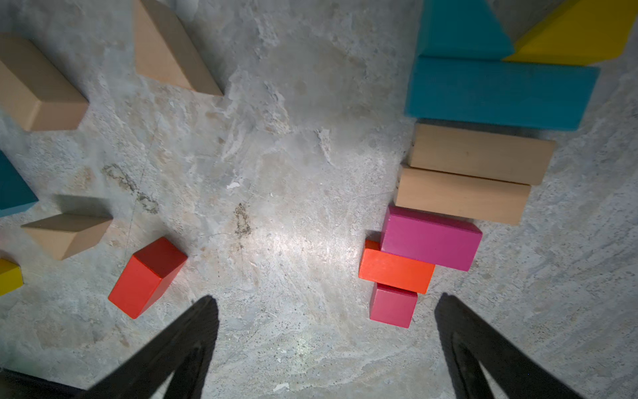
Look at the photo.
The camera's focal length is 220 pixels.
Query: Would the teal wedge at x=459, y=31 need a longer hook than the pink cube at x=393, y=306 to pull it in to the camera?
Result: No.
Query: Turn this photo upside down. Is the gripper then to the left or right of the teal wedge at x=459, y=31?
Result: Right.
Query: If only the gripper can be moved, which way, right or left, should it go in the camera image to line up with the teal wedge at x=459, y=31?
Result: Right.
Query: If the teal wedge at x=459, y=31 gets picked up only if it is not closer to the camera than the pink cube at x=393, y=306, does the teal wedge at x=459, y=31 get picked up?
Result: No.
Query: To drag a selection box from the center of the teal wedge at x=459, y=31 to the center of the pink cube at x=393, y=306 in top-origin pixel coordinates, would the y displacement be positive or negative?
Result: Positive.
